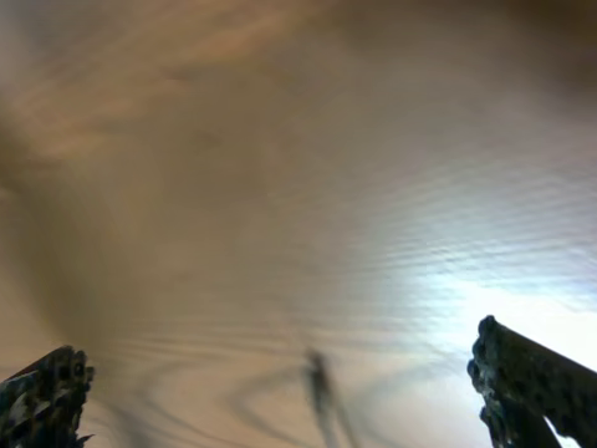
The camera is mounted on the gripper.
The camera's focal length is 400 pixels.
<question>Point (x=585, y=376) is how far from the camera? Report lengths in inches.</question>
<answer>~2.8 in.</answer>
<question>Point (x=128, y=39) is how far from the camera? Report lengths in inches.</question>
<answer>~9.4 in.</answer>
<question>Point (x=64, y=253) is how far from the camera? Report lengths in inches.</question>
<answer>~13.6 in.</answer>
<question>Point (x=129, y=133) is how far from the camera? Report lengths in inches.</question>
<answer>~10.3 in.</answer>
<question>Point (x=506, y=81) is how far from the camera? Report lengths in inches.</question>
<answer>~6.3 in.</answer>
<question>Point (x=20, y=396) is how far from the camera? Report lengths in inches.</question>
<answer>~2.6 in.</answer>
